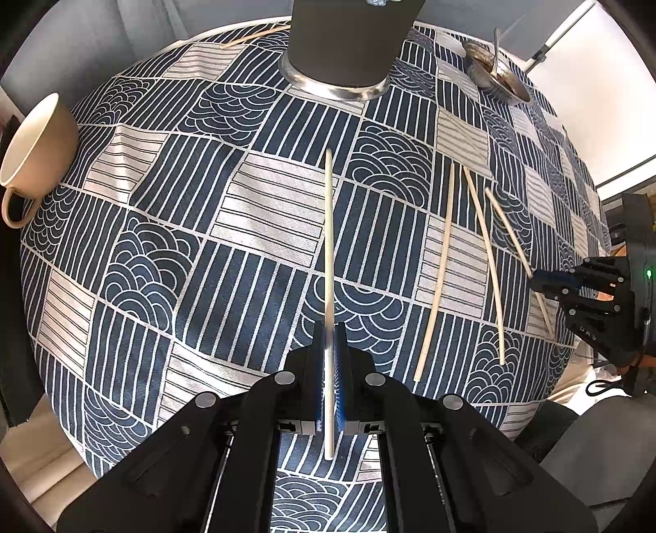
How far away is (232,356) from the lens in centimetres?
14.3

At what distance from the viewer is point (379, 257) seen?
0.572 ft

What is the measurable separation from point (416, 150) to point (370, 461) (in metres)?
0.26

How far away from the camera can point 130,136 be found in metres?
0.15

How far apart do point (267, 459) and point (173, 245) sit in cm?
15.0

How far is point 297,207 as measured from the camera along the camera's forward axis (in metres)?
0.17

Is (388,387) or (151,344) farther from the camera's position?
(151,344)

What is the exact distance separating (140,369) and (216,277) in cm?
8.8

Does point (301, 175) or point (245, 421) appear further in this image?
point (301, 175)

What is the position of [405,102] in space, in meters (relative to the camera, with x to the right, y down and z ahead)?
(0.082, -0.171, 0.213)

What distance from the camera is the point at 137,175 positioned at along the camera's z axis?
0.15 meters

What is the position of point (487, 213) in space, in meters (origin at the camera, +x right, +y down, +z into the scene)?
(0.156, -0.052, 0.205)

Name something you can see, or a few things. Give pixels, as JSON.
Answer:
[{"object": "dark holder", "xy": [349, 45]}]

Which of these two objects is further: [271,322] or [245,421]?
[271,322]

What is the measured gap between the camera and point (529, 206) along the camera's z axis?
0.23 meters

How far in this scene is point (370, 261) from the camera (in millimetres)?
172

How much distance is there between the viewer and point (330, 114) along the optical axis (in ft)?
0.62

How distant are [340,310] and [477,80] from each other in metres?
0.38
